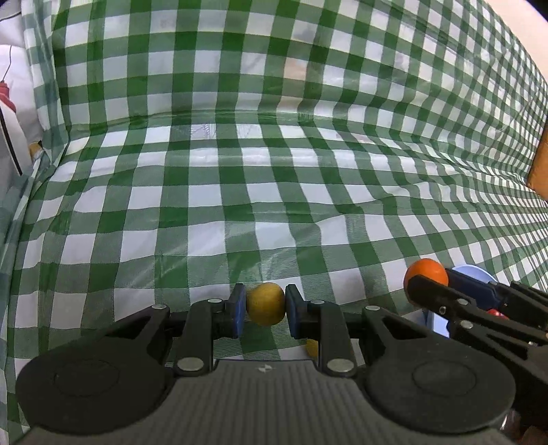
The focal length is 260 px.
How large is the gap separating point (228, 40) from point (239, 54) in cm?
2.5

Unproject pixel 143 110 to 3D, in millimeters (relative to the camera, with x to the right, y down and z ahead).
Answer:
(-165, -158, 286)

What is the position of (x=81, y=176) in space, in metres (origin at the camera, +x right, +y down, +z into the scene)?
(-0.214, -0.060, 0.231)

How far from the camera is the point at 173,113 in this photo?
0.998 feet

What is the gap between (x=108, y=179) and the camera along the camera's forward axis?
0.765 feet

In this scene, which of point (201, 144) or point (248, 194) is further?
point (201, 144)

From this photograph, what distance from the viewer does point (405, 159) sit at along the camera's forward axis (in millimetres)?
355

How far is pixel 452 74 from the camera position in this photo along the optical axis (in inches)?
12.79

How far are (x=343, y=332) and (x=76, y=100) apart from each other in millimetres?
382

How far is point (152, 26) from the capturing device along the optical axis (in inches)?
8.38

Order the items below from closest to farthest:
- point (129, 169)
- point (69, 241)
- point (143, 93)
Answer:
point (69, 241) → point (129, 169) → point (143, 93)

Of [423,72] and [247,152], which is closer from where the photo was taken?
[247,152]

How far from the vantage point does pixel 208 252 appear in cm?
20.8

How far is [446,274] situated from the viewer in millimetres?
153

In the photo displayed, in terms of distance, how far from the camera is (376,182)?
31.8cm

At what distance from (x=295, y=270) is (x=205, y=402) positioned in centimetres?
17.7

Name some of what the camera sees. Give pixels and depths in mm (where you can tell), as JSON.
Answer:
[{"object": "bowl", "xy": [474, 273]}, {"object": "yellow fruit", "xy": [266, 304], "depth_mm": 129}]

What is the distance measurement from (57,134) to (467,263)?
1.820 ft
